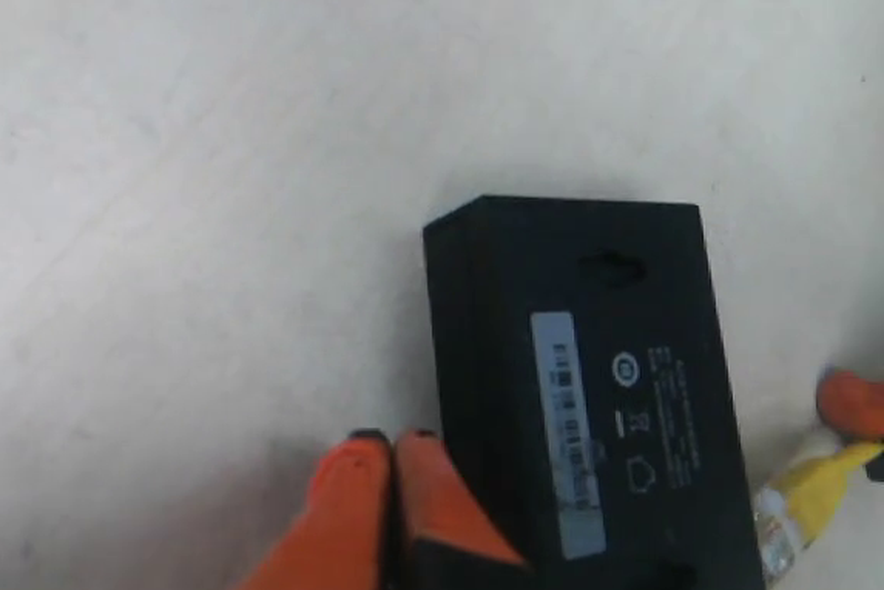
Q: Sanity check: how long is the pale label at <570, 433> really? (in centimetres) Tell me briefly.
A: Estimated 3.7 cm.
